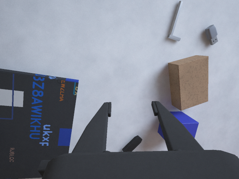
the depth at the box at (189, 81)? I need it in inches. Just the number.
9
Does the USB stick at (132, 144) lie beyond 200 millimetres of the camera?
yep
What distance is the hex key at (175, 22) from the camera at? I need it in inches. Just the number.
8
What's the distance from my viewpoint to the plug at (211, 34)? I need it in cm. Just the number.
23
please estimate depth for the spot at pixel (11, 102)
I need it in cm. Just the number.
18
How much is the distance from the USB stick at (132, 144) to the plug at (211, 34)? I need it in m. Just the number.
0.23
